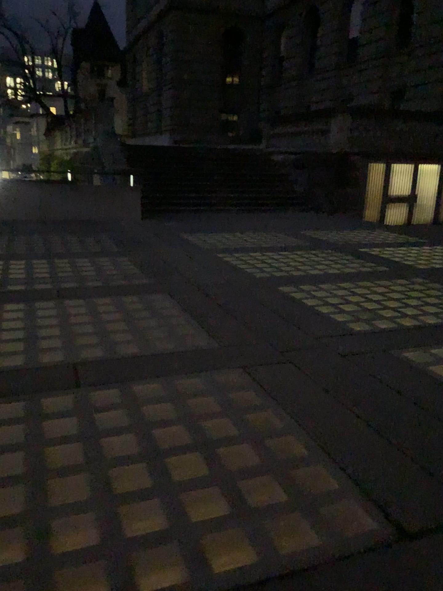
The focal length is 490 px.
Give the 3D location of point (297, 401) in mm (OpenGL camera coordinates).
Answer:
(479, -700, -3055)

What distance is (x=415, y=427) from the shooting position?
2.80 meters

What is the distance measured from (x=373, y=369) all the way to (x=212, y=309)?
176 centimetres

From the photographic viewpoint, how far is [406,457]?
251 cm

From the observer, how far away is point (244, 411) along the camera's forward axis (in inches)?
114

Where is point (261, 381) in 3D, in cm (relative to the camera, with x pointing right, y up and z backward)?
(27, -62, -333)

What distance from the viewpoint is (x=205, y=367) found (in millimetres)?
3504

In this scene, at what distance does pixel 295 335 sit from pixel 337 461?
1876mm

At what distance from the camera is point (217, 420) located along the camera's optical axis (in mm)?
2785

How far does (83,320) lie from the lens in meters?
4.31

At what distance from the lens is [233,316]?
15.2 feet

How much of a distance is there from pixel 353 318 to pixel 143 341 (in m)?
2.09

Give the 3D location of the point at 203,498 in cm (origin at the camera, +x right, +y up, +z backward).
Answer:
(-8, -91, -214)

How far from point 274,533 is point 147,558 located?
51cm

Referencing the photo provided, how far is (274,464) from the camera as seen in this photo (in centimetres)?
241

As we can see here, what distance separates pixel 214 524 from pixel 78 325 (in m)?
2.58

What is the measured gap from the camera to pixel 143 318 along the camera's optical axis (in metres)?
4.46
